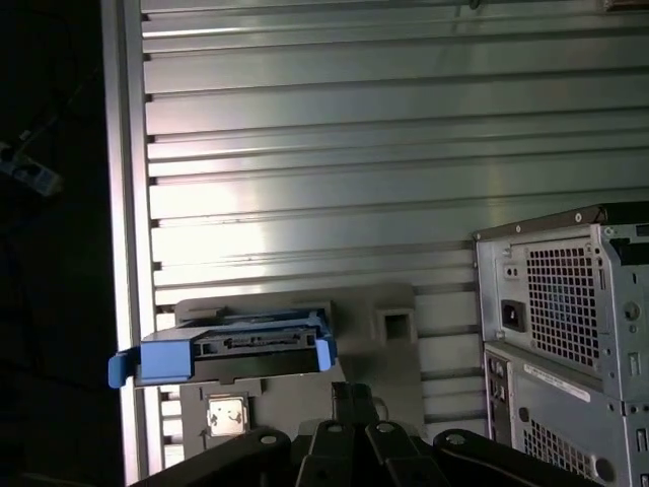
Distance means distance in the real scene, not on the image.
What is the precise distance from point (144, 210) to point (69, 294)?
1.006 m

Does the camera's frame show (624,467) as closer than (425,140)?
Yes

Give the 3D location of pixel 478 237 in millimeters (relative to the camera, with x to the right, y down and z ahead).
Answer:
(139, -10, 362)

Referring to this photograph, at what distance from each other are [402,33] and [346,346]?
304 millimetres

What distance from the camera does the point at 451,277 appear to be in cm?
37.7

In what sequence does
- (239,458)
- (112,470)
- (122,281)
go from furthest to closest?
(112,470) → (122,281) → (239,458)

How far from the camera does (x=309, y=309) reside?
35.6cm

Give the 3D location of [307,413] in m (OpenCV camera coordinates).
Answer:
(-0.015, 0.148, 0.361)

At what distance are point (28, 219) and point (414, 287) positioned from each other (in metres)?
1.255

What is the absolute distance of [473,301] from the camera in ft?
1.235

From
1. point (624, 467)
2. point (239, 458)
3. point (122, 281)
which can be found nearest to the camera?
point (239, 458)

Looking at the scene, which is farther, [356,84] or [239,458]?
[356,84]

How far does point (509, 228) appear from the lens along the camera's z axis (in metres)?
0.305

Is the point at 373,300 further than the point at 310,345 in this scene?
Yes

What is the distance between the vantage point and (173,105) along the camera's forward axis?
14.87 inches

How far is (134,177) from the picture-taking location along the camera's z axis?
1.224 ft

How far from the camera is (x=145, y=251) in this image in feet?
1.215

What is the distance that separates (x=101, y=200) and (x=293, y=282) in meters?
1.052

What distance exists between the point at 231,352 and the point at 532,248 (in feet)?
0.760

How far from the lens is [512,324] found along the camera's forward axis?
0.334 m

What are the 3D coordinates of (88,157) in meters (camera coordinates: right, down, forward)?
(-0.710, -0.274, 1.196)

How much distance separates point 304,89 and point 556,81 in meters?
0.246

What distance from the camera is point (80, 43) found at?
1217mm
